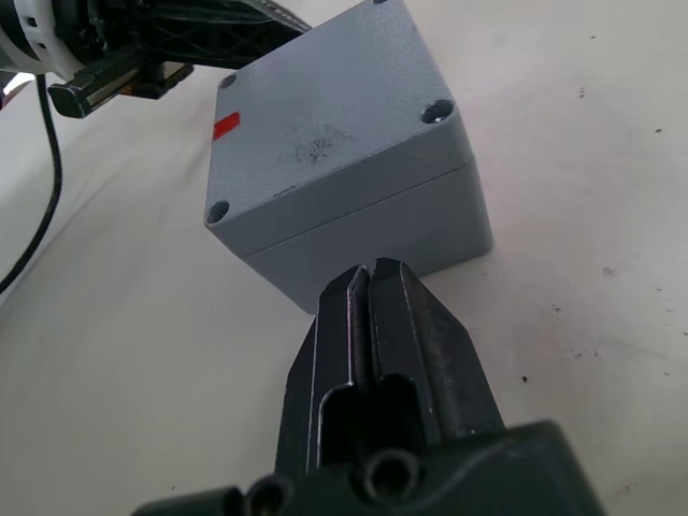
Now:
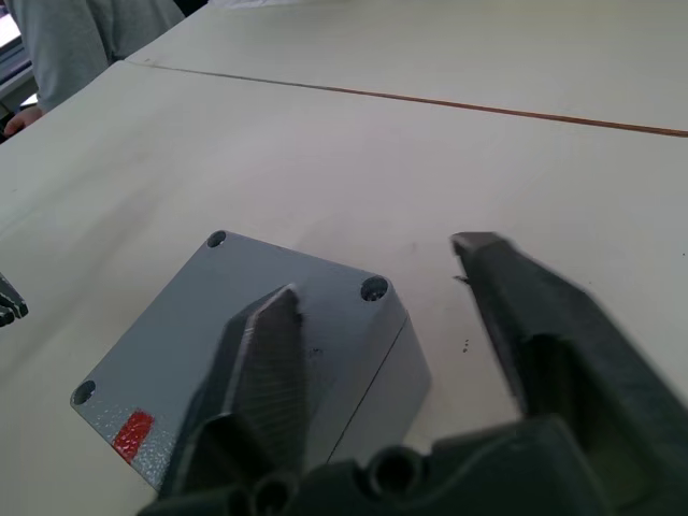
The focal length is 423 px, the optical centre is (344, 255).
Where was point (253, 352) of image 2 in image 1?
on the gripper
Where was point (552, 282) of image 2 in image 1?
on the gripper
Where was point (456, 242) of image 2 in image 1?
on the gripper
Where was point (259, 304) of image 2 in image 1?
on the gripper
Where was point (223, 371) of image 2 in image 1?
on the gripper
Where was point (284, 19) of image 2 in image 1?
out of view
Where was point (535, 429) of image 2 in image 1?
on the gripper
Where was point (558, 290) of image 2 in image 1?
on the gripper
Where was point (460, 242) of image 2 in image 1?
on the gripper
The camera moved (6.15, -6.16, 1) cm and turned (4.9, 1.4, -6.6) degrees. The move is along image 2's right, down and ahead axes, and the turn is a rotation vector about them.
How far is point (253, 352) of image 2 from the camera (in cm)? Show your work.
Same point in image 1: it moves with the camera, so can't triangulate
Depth by eye ~ 8.2 cm
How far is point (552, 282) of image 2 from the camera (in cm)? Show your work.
Same point in image 1: it moves with the camera, so can't triangulate
Depth by eye ~ 7.5 cm
